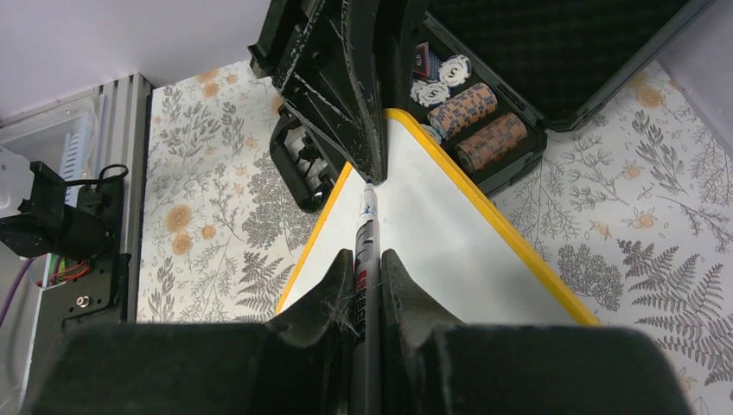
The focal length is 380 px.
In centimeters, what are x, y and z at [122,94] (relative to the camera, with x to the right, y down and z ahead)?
(-42.3, -20.0, 63.0)

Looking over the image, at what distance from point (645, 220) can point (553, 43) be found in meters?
0.209

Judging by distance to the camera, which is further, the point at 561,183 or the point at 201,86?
the point at 201,86

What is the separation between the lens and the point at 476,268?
187 millimetres

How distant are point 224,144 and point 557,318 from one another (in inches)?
19.71

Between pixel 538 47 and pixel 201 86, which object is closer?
pixel 538 47

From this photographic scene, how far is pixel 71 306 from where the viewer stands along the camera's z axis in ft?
1.558

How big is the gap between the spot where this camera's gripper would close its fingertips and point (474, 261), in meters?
0.066

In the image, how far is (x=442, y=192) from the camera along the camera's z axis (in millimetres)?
197

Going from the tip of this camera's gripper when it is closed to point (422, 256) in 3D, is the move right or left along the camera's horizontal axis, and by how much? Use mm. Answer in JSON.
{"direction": "right", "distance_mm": 30}

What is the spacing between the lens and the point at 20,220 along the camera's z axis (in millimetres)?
388

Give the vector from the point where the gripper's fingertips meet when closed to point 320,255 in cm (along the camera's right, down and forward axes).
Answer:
(-3.8, 1.6, 14.4)

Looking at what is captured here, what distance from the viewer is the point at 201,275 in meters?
0.465

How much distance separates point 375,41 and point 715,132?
42.2 centimetres

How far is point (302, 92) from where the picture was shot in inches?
8.71

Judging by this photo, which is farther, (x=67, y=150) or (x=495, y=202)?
(x=67, y=150)

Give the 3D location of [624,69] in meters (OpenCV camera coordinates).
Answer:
(0.238, -0.133, 0.345)

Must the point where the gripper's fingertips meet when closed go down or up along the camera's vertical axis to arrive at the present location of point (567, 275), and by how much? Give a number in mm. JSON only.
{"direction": "down", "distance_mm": 47}

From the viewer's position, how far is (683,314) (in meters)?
0.347

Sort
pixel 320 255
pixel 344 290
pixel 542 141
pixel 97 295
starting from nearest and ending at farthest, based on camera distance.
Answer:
pixel 344 290, pixel 320 255, pixel 542 141, pixel 97 295

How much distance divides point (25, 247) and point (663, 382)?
1.862 feet

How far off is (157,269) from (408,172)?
413 millimetres

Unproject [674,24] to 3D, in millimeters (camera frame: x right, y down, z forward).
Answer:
(268, -165, 325)

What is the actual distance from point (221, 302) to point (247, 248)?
0.230ft

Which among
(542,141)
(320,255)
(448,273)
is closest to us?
(448,273)

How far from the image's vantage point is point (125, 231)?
51.5cm

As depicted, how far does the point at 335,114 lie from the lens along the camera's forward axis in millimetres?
218
